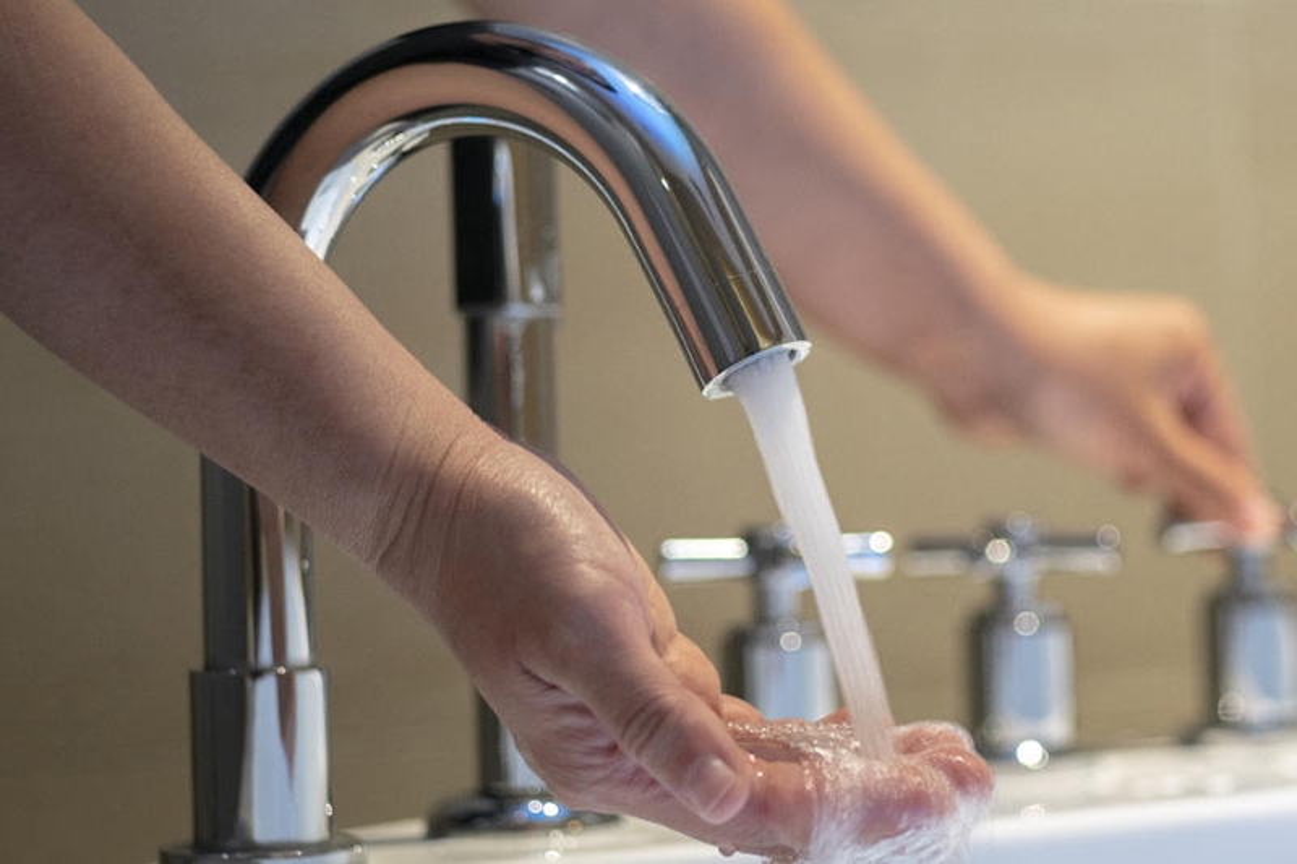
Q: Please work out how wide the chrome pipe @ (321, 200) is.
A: roughly 138 mm
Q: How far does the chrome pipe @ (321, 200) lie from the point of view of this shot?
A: roughly 821 mm
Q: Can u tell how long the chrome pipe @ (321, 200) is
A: roughly 240 mm
